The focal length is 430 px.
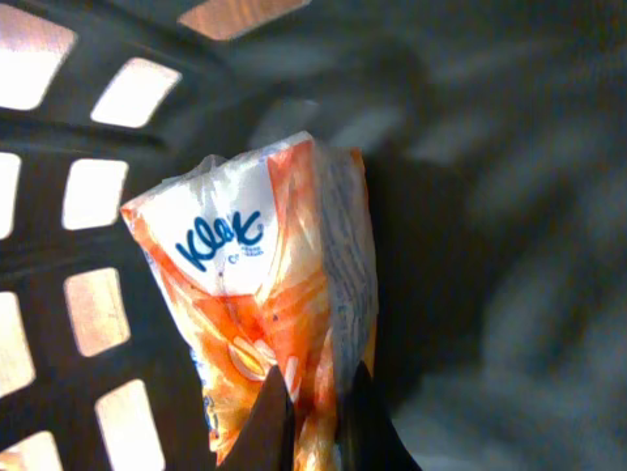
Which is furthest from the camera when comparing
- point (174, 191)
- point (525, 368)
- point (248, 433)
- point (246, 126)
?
point (246, 126)

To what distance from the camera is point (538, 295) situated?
10.5 centimetres

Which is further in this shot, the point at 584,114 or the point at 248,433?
the point at 584,114

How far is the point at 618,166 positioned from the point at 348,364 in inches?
3.01

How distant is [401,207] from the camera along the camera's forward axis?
118 mm

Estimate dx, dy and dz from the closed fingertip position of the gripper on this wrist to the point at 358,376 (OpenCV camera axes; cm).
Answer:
(0.8, -0.6, -1.0)

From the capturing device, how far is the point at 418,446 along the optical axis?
123 millimetres

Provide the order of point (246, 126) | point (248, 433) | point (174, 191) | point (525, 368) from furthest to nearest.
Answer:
point (246, 126), point (525, 368), point (174, 191), point (248, 433)

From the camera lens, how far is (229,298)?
0.091 meters

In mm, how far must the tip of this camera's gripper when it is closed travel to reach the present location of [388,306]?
37

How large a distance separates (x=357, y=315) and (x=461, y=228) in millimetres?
40

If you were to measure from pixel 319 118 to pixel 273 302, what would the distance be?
0.064 metres

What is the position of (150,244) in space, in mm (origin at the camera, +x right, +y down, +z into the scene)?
(-36, 2, 96)

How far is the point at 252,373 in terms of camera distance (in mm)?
96

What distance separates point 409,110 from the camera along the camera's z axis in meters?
0.114

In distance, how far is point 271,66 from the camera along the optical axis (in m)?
0.129

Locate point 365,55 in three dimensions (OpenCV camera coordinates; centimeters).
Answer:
(1.4, -4.9, 11.6)

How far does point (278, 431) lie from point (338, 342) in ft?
0.077

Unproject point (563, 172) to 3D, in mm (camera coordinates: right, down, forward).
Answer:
(60, -15, 100)

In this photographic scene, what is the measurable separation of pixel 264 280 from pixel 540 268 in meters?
0.069

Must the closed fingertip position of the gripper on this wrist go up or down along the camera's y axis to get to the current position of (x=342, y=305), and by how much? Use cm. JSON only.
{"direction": "up", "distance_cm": 2.0}

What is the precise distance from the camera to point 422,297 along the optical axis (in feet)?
0.387

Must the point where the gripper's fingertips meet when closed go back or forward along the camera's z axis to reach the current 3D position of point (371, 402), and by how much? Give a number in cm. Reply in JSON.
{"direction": "back", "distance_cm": 1.9}

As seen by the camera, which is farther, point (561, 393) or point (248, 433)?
point (561, 393)

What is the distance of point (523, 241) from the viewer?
0.106m

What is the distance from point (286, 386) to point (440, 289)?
5.5 centimetres

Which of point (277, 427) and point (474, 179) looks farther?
point (474, 179)
